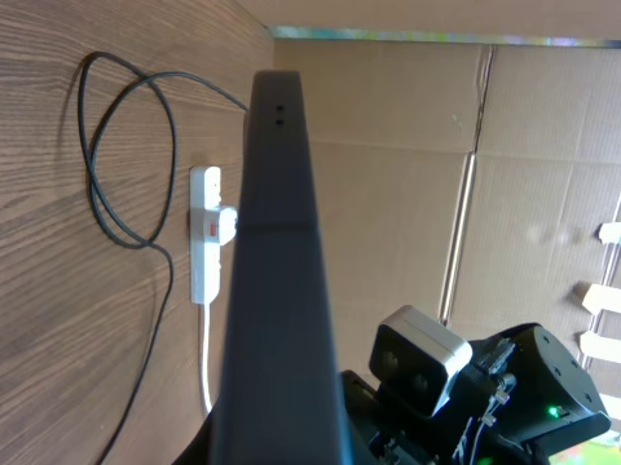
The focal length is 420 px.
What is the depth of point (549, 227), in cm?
87.2
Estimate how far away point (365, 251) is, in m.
0.972
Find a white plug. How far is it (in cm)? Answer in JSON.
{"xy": [212, 217], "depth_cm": 59.0}
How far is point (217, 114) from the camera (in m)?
0.655
